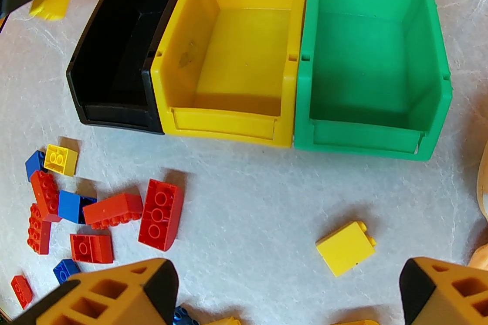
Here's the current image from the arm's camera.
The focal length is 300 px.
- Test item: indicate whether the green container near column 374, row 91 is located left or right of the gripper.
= right
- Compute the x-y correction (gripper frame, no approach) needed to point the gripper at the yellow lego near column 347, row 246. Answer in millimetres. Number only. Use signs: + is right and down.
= [50, 99]
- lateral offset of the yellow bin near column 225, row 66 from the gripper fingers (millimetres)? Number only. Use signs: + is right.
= -62
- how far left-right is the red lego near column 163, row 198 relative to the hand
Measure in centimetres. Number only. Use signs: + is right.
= -11.4
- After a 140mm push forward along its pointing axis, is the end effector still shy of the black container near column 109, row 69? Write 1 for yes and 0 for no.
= 1
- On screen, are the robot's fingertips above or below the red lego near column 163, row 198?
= below
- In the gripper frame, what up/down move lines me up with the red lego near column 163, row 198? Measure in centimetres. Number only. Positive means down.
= 9.4
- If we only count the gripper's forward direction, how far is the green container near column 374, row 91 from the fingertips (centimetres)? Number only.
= 20.9
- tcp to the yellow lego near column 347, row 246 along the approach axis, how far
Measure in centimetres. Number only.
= 8.9
